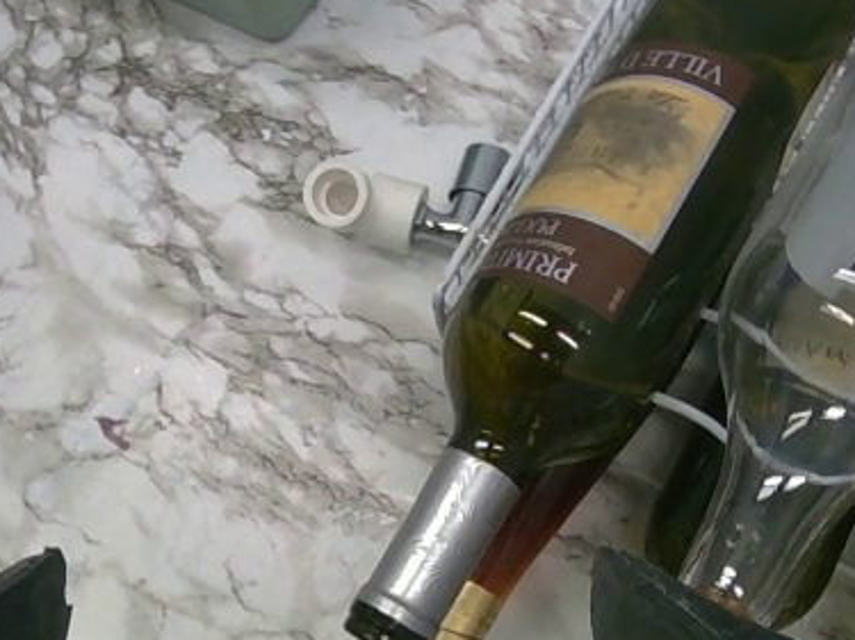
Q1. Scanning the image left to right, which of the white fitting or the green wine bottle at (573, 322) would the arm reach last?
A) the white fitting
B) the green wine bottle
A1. B)

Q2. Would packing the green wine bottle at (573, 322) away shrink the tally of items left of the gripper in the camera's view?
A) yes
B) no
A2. B)

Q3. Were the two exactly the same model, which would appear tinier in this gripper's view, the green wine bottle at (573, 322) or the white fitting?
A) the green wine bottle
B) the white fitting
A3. B)

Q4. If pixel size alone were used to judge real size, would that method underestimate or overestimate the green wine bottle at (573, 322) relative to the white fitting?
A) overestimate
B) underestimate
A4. A)

